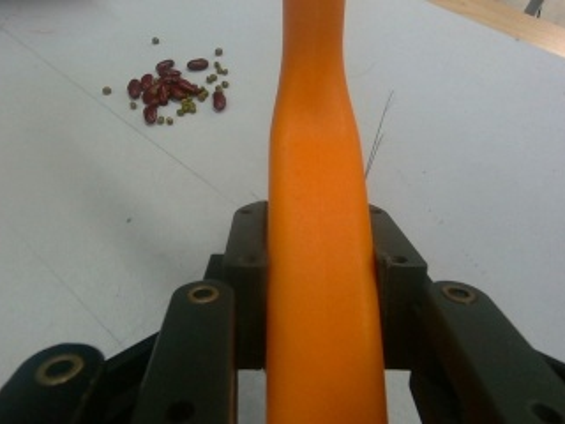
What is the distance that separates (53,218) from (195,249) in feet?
0.265

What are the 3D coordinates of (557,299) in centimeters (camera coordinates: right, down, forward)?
(14.5, 4.6, 20.5)

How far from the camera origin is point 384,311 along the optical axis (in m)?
0.079

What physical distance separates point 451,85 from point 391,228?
0.832ft

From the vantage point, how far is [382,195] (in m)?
0.234

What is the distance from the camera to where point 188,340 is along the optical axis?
0.059m

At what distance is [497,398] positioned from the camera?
49mm

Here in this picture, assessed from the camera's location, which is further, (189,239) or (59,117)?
(59,117)

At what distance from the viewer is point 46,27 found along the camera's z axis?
0.302 meters

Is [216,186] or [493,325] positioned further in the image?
[216,186]

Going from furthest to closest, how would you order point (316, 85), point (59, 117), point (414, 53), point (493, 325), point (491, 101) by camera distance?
point (414, 53) → point (491, 101) → point (59, 117) → point (316, 85) → point (493, 325)

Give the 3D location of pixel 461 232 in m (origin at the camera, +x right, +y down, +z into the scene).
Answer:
(0.103, 0.012, 0.224)

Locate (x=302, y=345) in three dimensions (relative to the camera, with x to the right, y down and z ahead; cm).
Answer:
(0.4, 2.5, 7.3)

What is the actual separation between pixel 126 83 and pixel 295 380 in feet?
0.860

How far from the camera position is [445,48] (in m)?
0.329

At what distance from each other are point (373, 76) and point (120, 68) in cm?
19.1

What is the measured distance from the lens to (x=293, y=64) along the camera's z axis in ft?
0.364

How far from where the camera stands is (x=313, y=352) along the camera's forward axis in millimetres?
72

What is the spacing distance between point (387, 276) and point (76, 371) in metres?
0.057

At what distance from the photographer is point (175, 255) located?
20.0 centimetres

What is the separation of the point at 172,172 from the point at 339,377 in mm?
186

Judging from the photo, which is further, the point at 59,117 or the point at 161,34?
the point at 161,34

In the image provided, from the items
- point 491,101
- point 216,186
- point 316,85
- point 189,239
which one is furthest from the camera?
point 491,101
